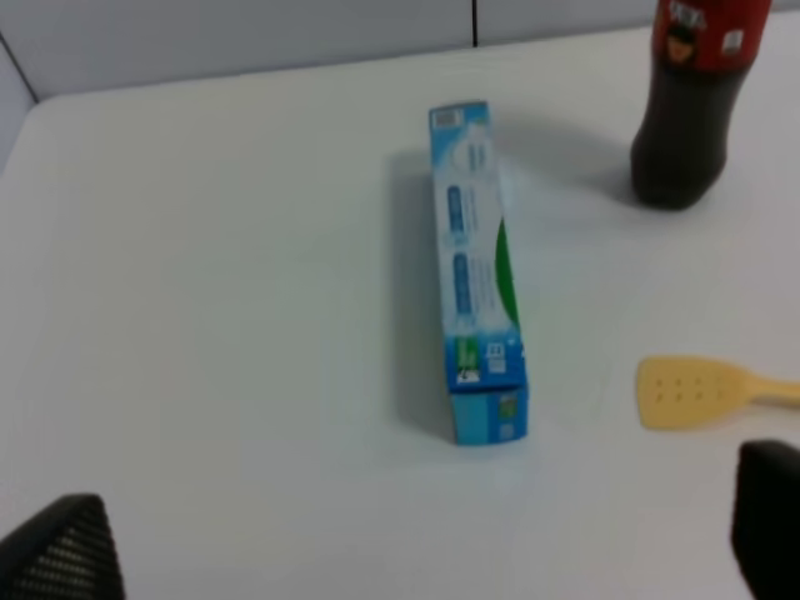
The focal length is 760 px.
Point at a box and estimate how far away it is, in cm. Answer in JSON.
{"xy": [475, 329], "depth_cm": 41.9}
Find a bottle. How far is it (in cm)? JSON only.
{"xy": [686, 100], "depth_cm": 47.4}
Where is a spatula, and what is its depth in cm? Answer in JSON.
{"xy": [708, 393], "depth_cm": 45.1}
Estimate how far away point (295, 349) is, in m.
0.510
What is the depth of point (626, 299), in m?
0.510
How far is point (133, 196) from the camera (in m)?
0.636
